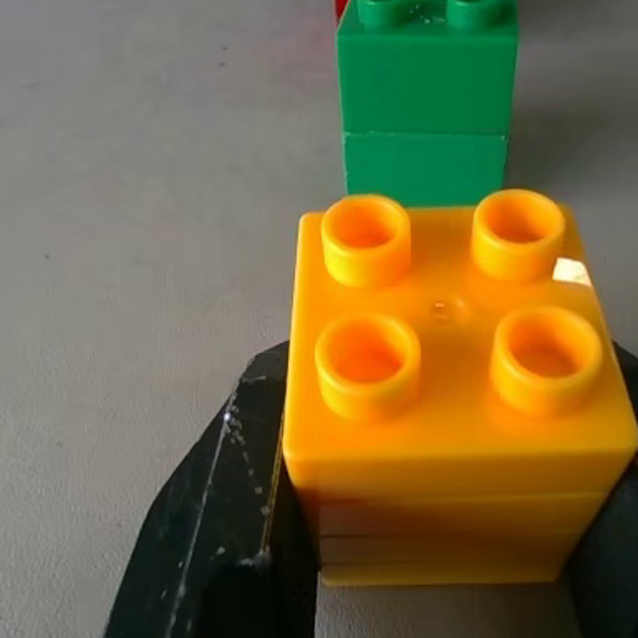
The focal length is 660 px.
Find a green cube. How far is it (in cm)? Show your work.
Position in the image: (428, 38)
Edges: (337, 41), (515, 45)
Span in the image = √((515 − 337)² + (45 − 41)²) = 178 px
Physical span ≈ 3.2 cm
Distance from the camera = focal length × physical span / span in the image = 660 × 3.2 / 178 = 11.9 cm
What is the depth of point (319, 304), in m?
0.073
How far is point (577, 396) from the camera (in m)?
0.062
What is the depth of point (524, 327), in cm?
6.6
